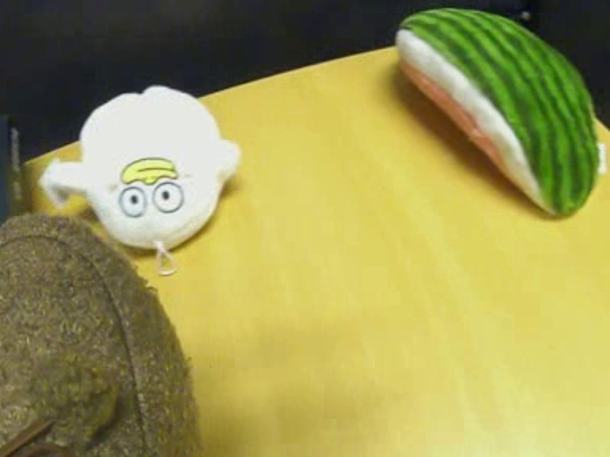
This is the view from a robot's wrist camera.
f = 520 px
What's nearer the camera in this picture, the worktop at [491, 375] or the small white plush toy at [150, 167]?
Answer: The worktop is closest.
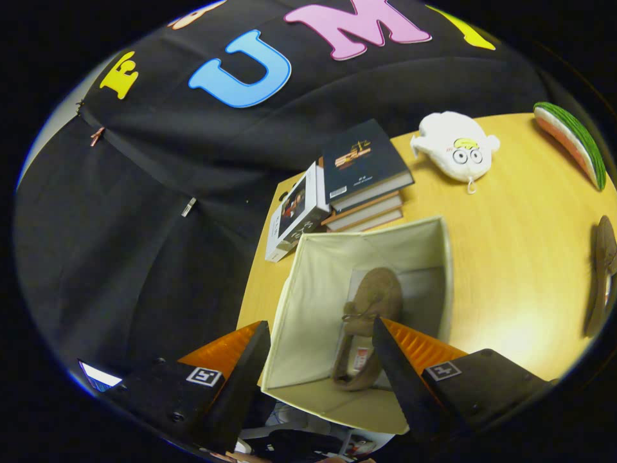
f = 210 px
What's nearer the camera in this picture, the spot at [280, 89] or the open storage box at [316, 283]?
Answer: The open storage box at [316, 283] is closest.
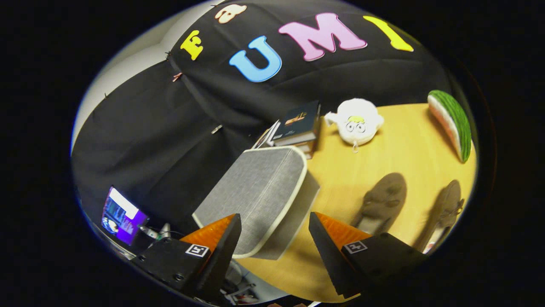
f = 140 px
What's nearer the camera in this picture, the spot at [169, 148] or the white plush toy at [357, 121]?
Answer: The white plush toy at [357, 121] is closest.
